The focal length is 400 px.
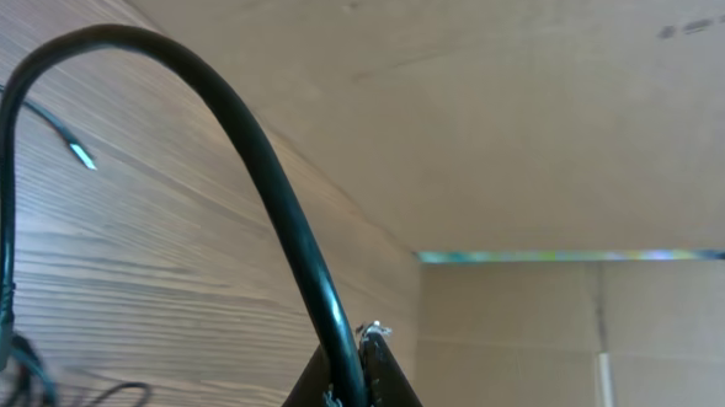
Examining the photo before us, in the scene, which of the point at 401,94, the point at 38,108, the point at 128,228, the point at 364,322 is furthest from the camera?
the point at 364,322

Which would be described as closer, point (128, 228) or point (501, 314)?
point (128, 228)

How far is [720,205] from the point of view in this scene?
2.288 ft

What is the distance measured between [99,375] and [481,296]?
0.907 m

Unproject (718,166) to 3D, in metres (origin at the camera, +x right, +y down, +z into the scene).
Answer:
(0.529, -0.055, 0.593)

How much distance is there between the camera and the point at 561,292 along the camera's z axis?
0.984 m

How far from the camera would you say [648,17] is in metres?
0.395

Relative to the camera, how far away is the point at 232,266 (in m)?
0.539

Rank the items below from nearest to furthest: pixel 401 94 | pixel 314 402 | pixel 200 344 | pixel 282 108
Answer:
pixel 314 402, pixel 200 344, pixel 401 94, pixel 282 108

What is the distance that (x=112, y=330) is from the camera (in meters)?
0.393

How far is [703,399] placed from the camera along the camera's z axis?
30.68 inches

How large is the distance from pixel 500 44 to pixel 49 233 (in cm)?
49.0

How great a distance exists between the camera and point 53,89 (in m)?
0.368

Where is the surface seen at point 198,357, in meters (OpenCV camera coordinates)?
(-0.198, 0.186, 0.478)

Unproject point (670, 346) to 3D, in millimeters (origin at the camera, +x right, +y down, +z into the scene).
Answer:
(651, 302, 838)

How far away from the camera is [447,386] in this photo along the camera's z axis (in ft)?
3.324

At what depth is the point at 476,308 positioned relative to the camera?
106.7cm

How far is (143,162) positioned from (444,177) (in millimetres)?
489

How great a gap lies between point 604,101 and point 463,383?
0.764 meters

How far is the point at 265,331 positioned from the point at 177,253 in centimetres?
18.7

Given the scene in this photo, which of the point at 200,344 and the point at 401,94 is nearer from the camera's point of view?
the point at 200,344

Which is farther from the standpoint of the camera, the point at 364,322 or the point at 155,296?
the point at 364,322

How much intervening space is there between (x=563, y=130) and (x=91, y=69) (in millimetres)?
584
